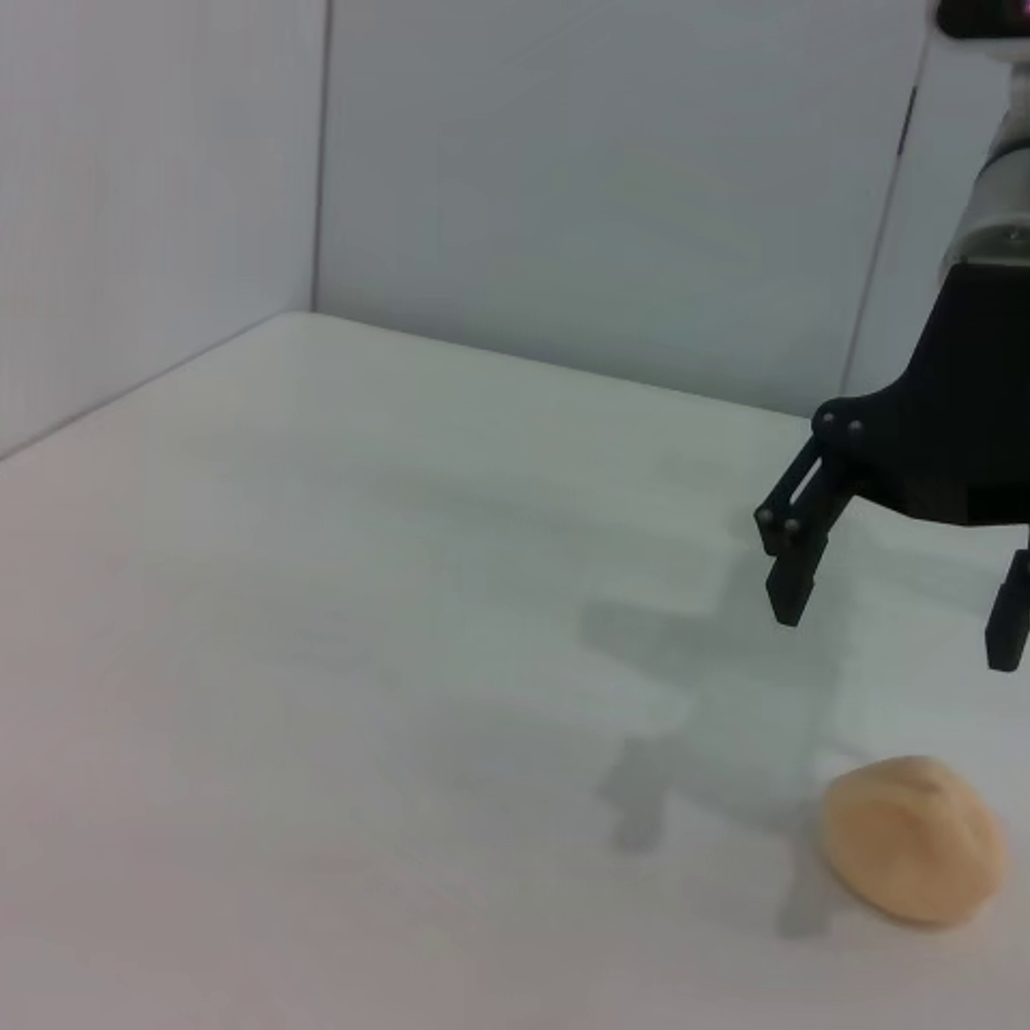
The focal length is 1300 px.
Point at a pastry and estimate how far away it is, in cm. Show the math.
Pixel: (915, 840)
Opposite edges: (853, 893), (970, 786)
Size in the image = √((970 − 853)² + (893 − 786)²) = 159 px
Real size ≈ 5.3 cm
Distance = focal length × real size ÷ size in the image = 1300 × 5.3 ÷ 159 = 43.3 cm
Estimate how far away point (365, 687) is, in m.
0.508
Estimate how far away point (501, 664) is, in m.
0.539
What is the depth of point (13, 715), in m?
0.457
